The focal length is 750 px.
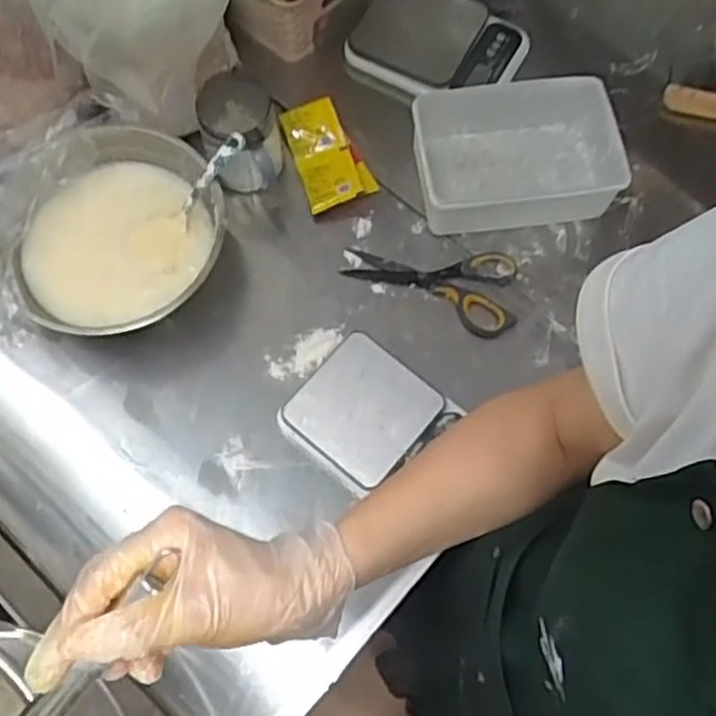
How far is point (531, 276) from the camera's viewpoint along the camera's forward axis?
83.2 centimetres

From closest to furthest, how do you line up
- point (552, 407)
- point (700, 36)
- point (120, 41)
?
point (552, 407) → point (120, 41) → point (700, 36)

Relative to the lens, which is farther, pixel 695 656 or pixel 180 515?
pixel 180 515

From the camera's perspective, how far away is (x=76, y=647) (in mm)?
341

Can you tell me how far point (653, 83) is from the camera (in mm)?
919

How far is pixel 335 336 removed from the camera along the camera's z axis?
807 mm

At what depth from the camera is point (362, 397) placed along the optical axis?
2.476 ft

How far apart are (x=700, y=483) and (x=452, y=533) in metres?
0.19

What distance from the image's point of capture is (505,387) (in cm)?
79.3

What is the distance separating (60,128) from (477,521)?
58.0 cm

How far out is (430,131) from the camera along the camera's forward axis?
875 millimetres

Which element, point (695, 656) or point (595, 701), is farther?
point (595, 701)

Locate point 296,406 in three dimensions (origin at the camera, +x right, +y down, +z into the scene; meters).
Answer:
(-0.061, 0.048, 0.747)

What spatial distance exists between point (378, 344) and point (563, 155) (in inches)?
13.00

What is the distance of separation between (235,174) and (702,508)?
0.66 metres

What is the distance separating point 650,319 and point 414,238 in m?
0.51

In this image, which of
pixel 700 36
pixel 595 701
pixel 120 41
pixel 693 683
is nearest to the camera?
pixel 693 683

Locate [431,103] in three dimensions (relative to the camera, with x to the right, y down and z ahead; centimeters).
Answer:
(8.0, -27.9, 82.7)

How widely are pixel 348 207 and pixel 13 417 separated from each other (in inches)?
16.79

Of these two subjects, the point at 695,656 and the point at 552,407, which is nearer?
the point at 695,656

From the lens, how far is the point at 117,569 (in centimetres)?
36.3

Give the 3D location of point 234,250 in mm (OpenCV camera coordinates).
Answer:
(-144, -126, 876)

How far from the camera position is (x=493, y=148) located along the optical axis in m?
0.89
